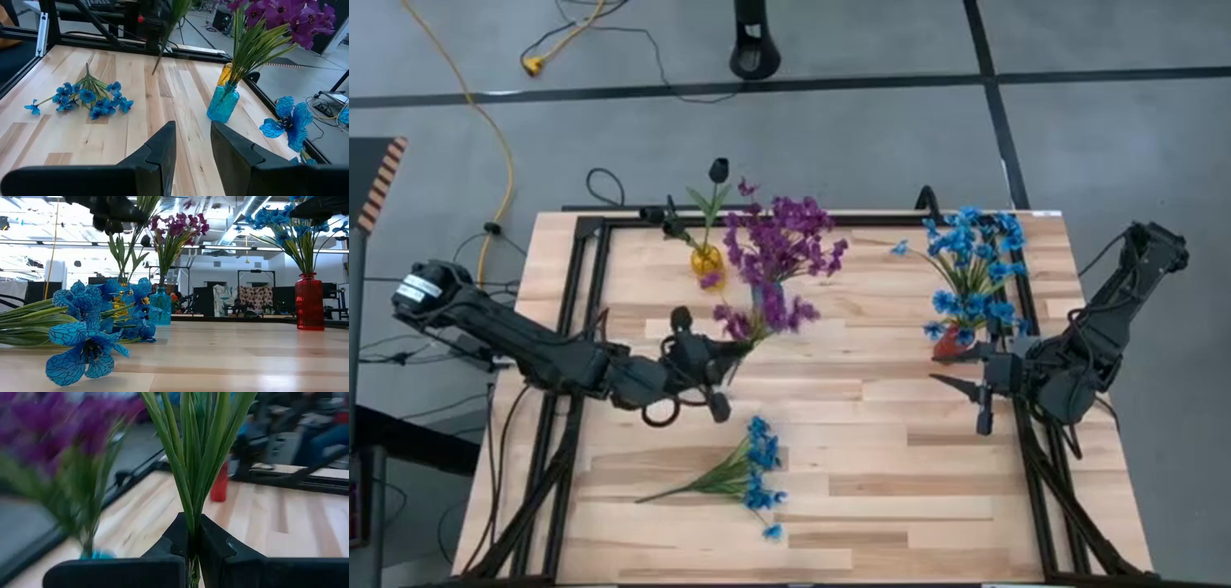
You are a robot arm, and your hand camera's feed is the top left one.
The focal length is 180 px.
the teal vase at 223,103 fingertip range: 36.2 cm
